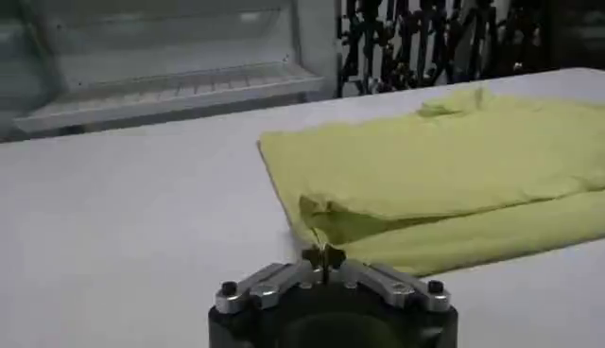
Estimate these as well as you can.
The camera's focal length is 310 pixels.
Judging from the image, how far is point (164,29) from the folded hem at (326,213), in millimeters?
Close to 1143 mm.

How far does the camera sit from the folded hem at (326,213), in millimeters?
Somewhere near 282 mm.

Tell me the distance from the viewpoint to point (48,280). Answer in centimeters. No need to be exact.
24 cm or so.

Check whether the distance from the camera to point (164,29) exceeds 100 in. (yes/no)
No

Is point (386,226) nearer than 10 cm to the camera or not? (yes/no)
No

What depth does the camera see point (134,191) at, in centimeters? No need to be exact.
Estimated at 35 cm.

